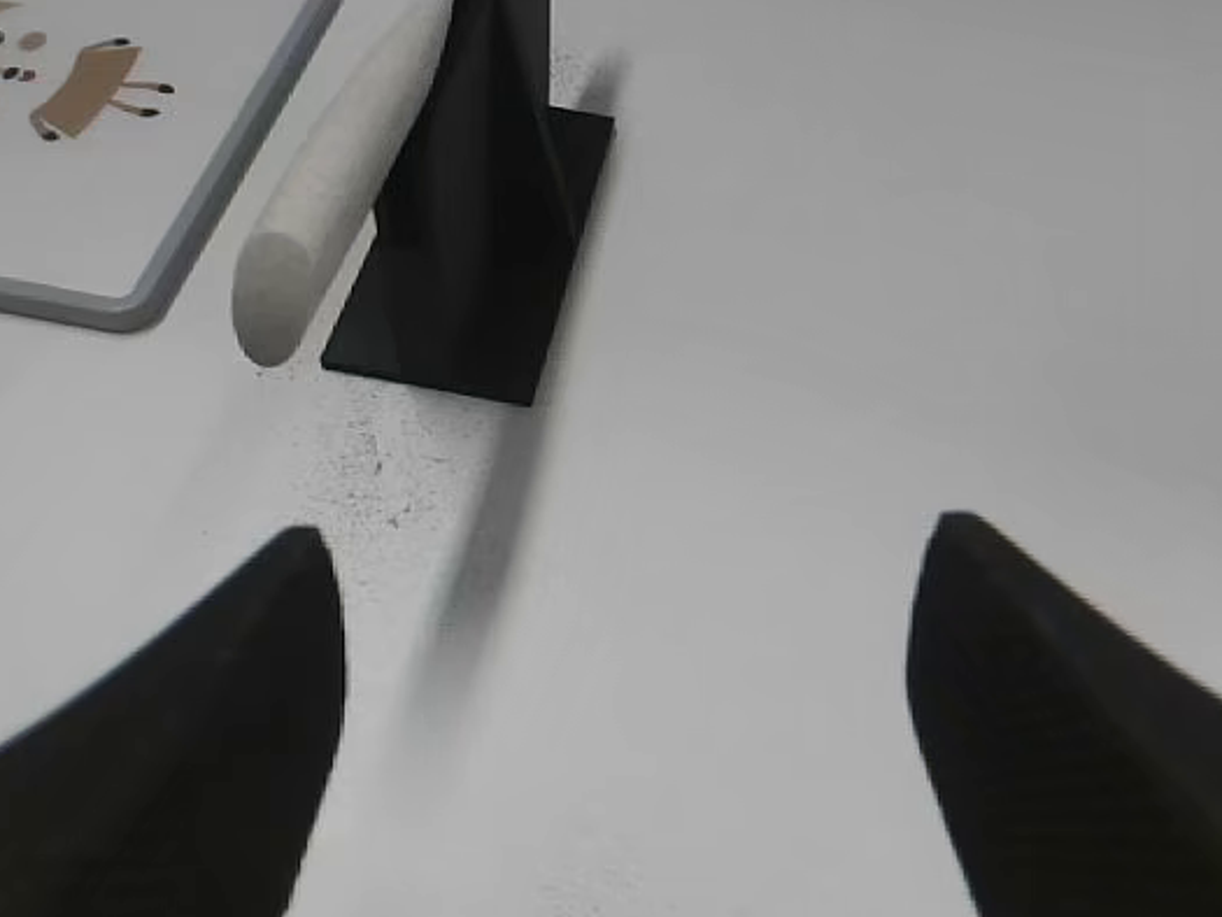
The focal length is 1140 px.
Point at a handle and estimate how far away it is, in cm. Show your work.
Pixel: (294, 254)
Endpoints: (302, 145), (378, 186)
Span in the image = √((378 - 302)² + (186 - 145)²) = 86 px
Real span ≈ 2.0 cm
Depth = focal length × real span / span in the image = 1140 × 2.0 / 86 = 26.5 cm
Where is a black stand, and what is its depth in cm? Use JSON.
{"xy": [485, 203], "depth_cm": 40.8}
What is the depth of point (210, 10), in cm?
52.3
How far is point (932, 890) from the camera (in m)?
0.329
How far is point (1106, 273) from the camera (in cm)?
47.9
